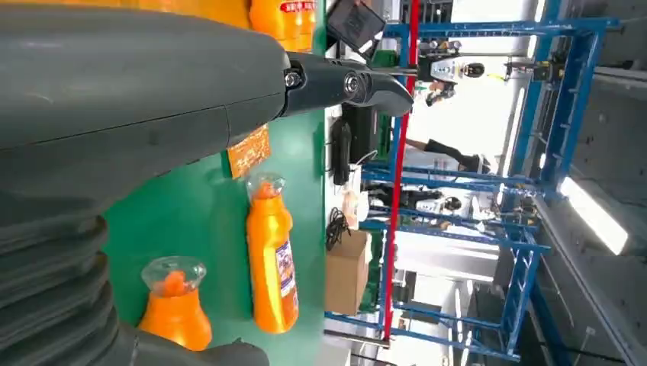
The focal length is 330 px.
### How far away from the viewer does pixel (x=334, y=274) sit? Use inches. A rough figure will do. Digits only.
41

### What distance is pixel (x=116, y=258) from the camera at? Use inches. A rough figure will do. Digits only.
12

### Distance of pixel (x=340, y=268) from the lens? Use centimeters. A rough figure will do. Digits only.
104

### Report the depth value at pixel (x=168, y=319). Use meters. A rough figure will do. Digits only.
0.32

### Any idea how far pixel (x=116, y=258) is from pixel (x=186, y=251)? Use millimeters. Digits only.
101

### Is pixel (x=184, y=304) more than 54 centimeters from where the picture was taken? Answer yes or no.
no

